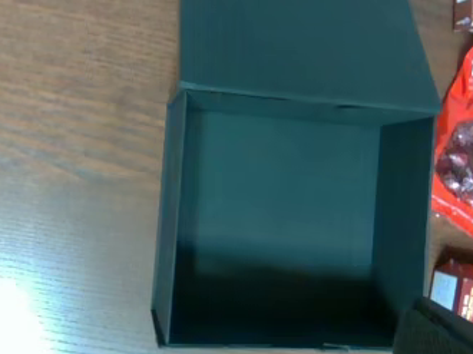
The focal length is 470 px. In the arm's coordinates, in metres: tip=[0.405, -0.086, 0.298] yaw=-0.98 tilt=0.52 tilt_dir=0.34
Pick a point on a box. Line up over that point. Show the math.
Box: at (301, 111)
Going straight down, the gripper lands at: (125, 211)
Gap right in the image ≈ 0.138 m
Gap up in the image ≈ 0.083 m
Image right, in the arm's axes = (cos(yaw), sin(yaw)) = (cos(-0.98), sin(-0.98)) = (0.557, -0.830)
Image up, in the arm's axes = (-sin(yaw), cos(yaw)) = (0.830, 0.557)
Move = gap right · image right + gap up · image up = 0.138 · (0.557, -0.830) + 0.083 · (0.830, 0.557) = (0.146, -0.068) m
Target = tip + move = (0.405, -0.086) + (0.146, -0.068) = (0.551, -0.154) m
Length of the move = √(0.146² + (-0.068)²) = 0.161 m
Lined up already (within 0.02 m)? 0.161 ≥ 0.02, so no
